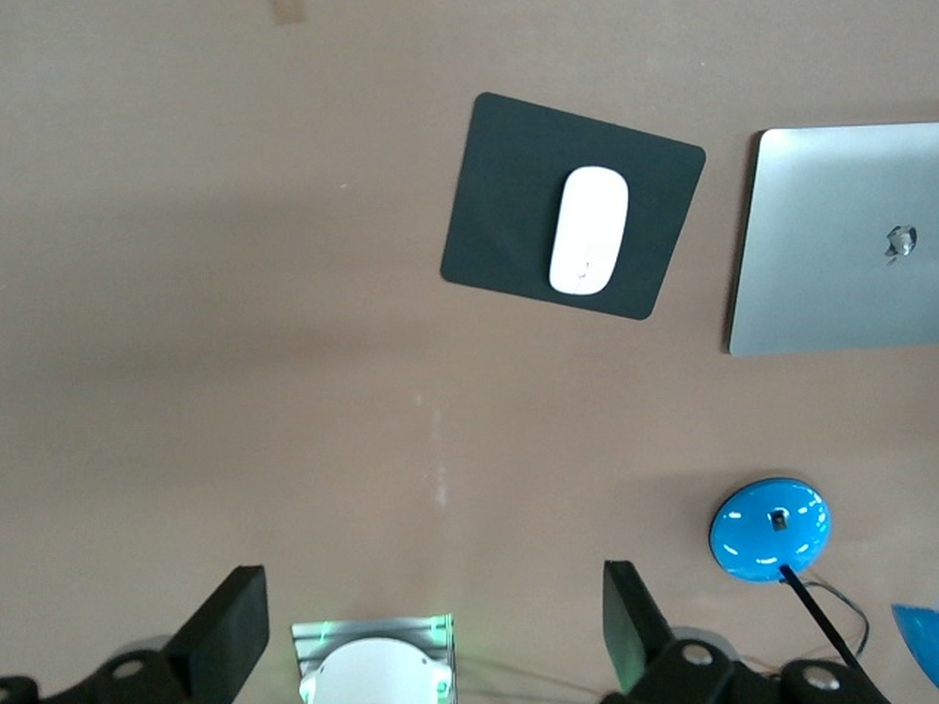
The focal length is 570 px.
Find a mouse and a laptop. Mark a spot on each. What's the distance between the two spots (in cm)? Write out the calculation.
Mouse: pixel (594, 198), depth ≈ 48.4 cm
Laptop: pixel (839, 263), depth ≈ 53.4 cm
Offset in the image plane ≈ 24.8 cm
Depth offset = 53.4 − 48.4 = 5.0 cm
Straight-line distance = √(offset in the image plane² + depth offset²) = √(24.8² + 5.0²) = 25.3 cm
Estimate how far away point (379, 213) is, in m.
0.492
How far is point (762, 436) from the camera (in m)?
0.617
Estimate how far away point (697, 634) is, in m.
0.737
